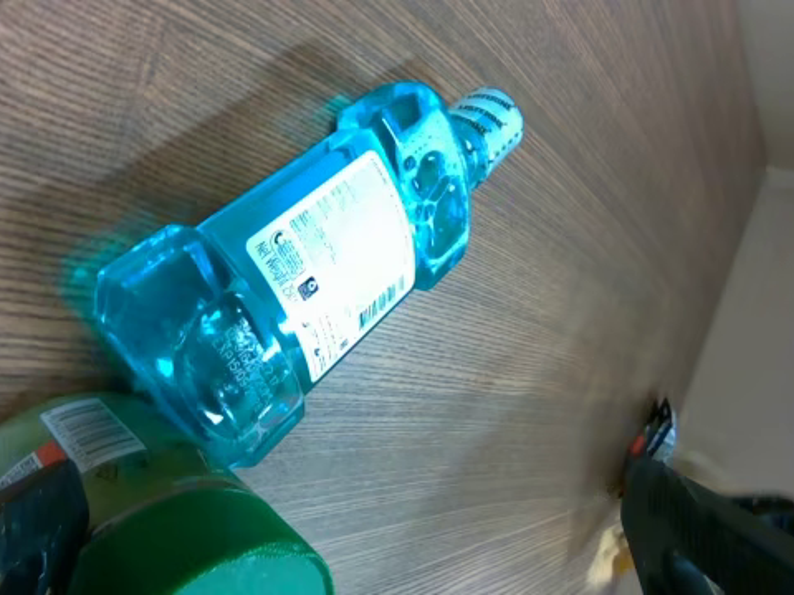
The arm's lateral step to align the jaws with the blue mouthwash bottle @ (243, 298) is 3.0 centimeters to the left.
For the fingertips to be even with the blue mouthwash bottle, the arm must advance 6.2 centimeters.
